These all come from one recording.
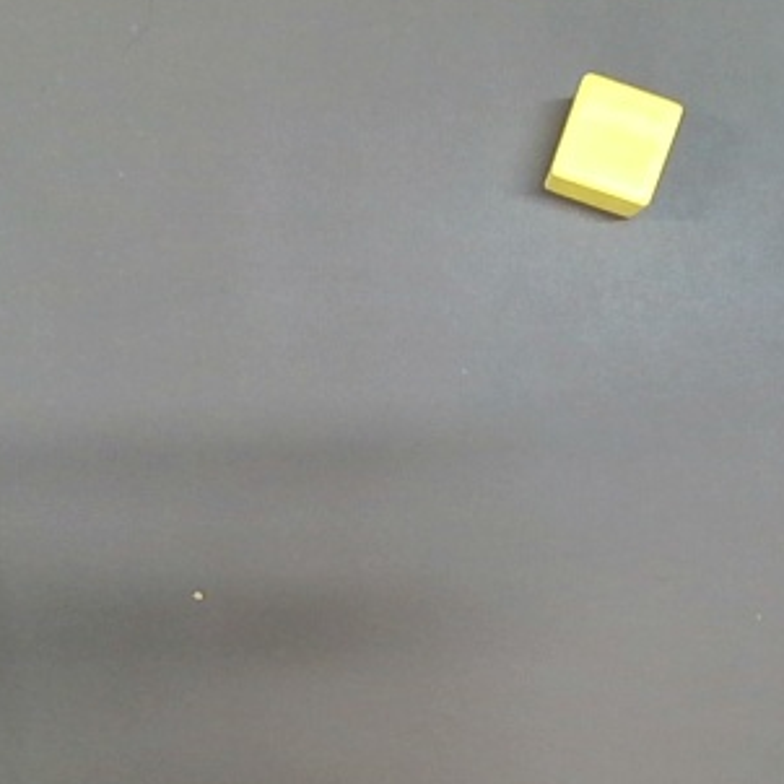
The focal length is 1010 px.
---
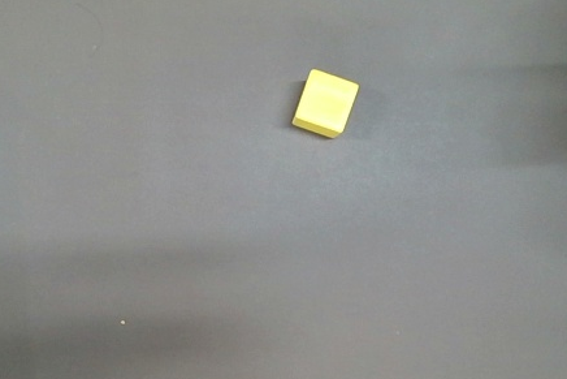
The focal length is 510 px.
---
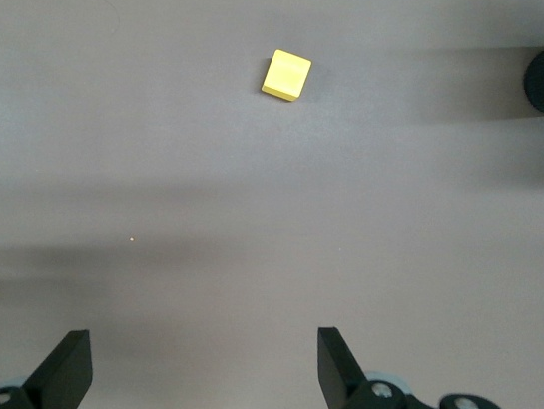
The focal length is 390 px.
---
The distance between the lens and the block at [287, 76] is 50.8 cm.
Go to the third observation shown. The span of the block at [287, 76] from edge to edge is 5.1 cm.
